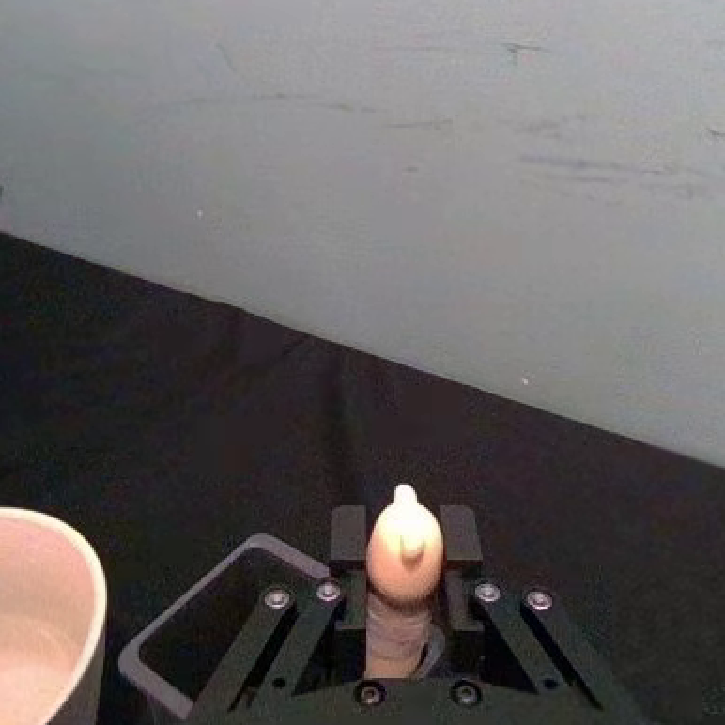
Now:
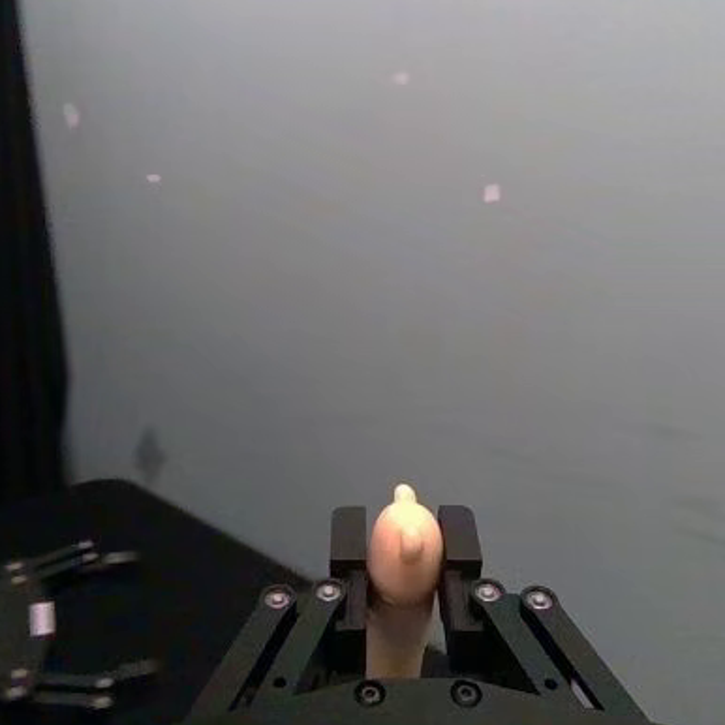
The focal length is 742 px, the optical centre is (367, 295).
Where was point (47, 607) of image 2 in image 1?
out of view
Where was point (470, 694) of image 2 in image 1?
on the gripper
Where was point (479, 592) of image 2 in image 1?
on the gripper
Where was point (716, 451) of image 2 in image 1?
[564, 61]
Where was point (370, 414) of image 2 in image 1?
[206, 91]
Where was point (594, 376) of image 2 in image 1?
out of view
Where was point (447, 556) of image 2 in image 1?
on the gripper
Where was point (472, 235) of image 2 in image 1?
out of view
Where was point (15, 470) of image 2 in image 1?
out of view
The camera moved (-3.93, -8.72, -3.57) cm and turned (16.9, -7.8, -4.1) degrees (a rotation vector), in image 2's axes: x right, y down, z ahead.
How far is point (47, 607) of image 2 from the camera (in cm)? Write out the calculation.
In image 1: out of view, so can't triangulate
Depth by eye ≈ 40.3 cm
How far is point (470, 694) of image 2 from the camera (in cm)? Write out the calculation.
In image 1: it moves with the camera, so can't triangulate
Depth by eye ≈ 9.9 cm
